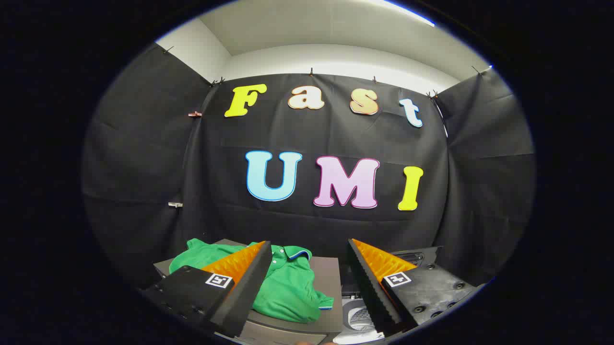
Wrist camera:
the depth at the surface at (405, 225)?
Approximately 85.8 cm
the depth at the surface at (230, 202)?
Approximately 90.1 cm
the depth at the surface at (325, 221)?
Approximately 87.9 cm
